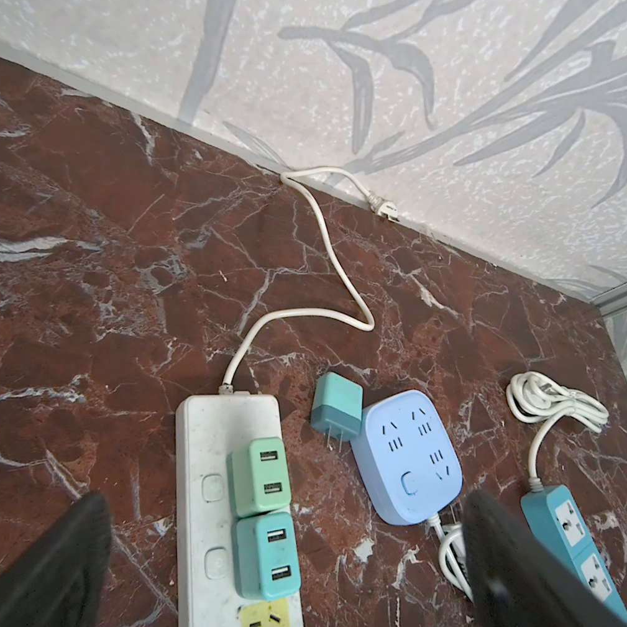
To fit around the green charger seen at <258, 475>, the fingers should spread 0.037 meters.
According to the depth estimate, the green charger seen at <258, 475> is 0.263 meters from the camera.
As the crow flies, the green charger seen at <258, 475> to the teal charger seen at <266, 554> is 0.040 meters.
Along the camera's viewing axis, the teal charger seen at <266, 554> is 0.245 meters out.
